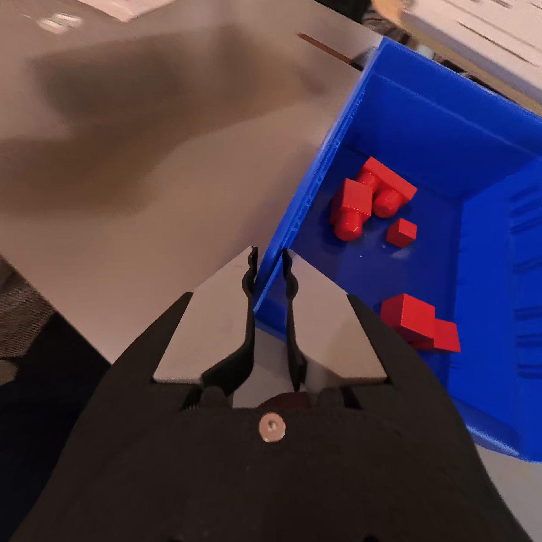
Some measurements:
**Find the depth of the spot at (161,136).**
That's 28 cm.

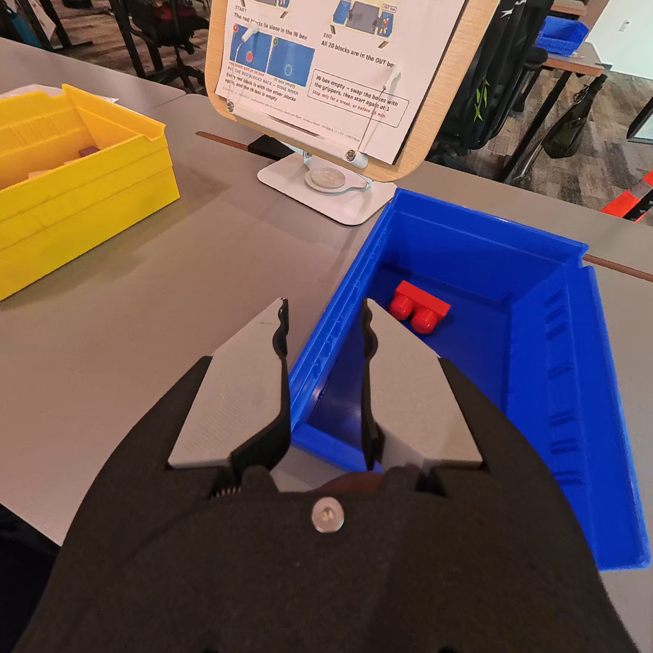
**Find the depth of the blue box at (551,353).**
That's 26 cm.

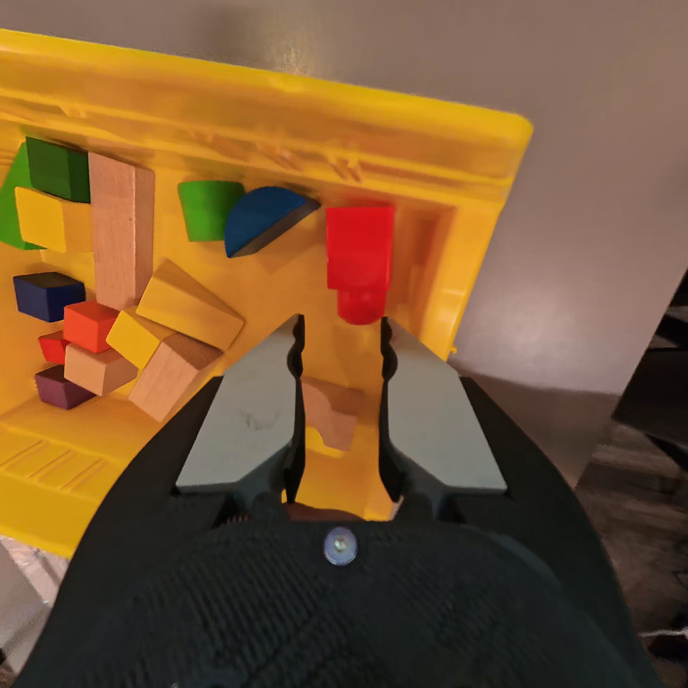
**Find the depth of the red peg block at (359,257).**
That's 14 cm.

